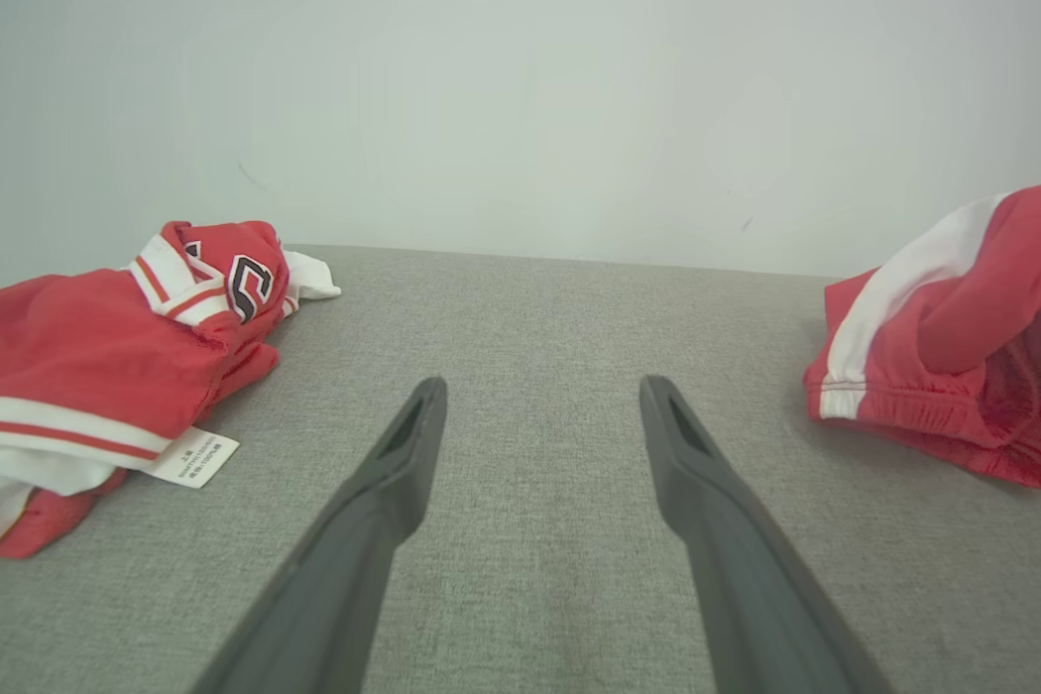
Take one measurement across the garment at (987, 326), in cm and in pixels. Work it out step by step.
Physical size ≈ 13.4 cm
Opposite edges: (987, 198), (987, 474)
Size in the image = 474 − 198 = 276 px
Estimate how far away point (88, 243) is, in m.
0.575
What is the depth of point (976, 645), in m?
0.163
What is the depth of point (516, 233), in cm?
57.9
